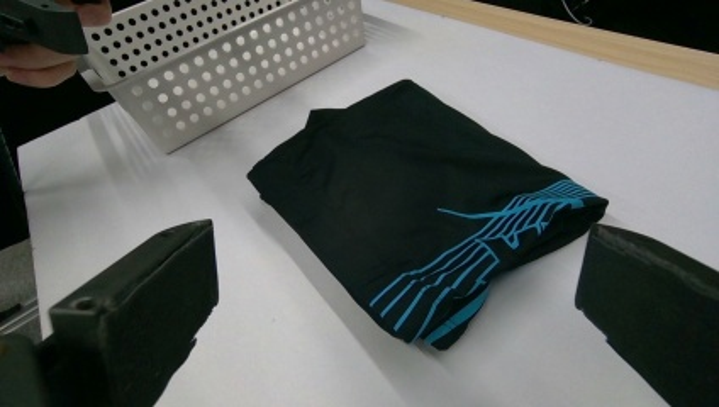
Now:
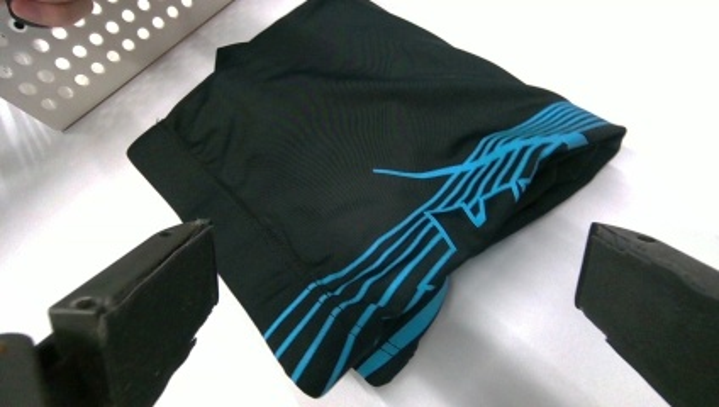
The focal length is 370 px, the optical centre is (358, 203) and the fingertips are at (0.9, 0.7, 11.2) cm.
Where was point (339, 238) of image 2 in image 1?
[417, 249]
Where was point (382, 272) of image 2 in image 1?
[451, 270]
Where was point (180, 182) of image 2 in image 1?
[292, 201]
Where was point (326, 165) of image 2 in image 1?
[402, 202]
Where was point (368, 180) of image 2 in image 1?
[434, 215]
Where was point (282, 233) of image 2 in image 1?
[374, 242]
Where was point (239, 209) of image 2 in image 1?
[340, 224]
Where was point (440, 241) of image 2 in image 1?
[488, 256]
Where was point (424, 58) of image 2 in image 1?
[472, 139]
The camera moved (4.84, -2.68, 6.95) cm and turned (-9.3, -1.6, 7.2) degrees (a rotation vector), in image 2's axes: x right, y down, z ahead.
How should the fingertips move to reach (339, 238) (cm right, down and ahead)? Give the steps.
Same point in image 1: (417, 249)
Lens distortion: small
Corrected for the turn = (417, 249) rotated by (9.3, 1.6, -7.2) degrees = (429, 181)
Parallax in x = 429 - 339 = 90 px
Pixels from centre = 429 - 358 = 71 px
Depth = (focal length · move right - pixels from centre · move ahead) / parallax = (370 · 4.84 - 71 · 6.95) / 90 = (1790.8 - 493.45) / 90 = 1297.35 / 90 = 14.4 cm
Right of the camera = (x - centre x) · depth / focal length = (339 - 358) · 14.4 / 370 = -0.7 cm
Down from the camera = (y - centre y) · depth / focal length = (238 - 203) · 14.4 / 370 = 1.4 cm
Offset = (right, down, depth) - fingertips = (-0.7, 1.4, 14.4) - (0.9, 0.7, 11.2) = (-1.6, 0.7, 3.2) cm
Is that point where the fingertips would close? no
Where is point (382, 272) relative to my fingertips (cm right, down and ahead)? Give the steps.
Same point in image 1: (451, 270)
Lens distortion: small
Corrected for the turn = (451, 270) rotated by (9.3, 1.6, -7.2) degrees = (465, 197)
Parallax in x = 465 - 382 = 83 px
Pixels from centre = 465 - 358 = 107 px
Depth = (focal length · move right - pixels from centre · move ahead) / parallax = (370 · 4.84 - 107 · 6.95) / 83 = (1790.8 - 743.65) / 83 = 1047.15 / 83 = 12.6 cm
Right of the camera = (x - centre x) · depth / focal length = (382 - 358) · 12.6 / 370 = 0.8 cm
Down from the camera = (y - centre y) · depth / focal length = (272 - 203) · 12.6 / 370 = 2.3 cm
Offset = (right, down, depth) - fingertips = (0.8, 2.3, 12.6) - (0.9, 0.7, 11.2) = (-0.1, 1.6, 1.4) cm
Is that point where the fingertips would close? no
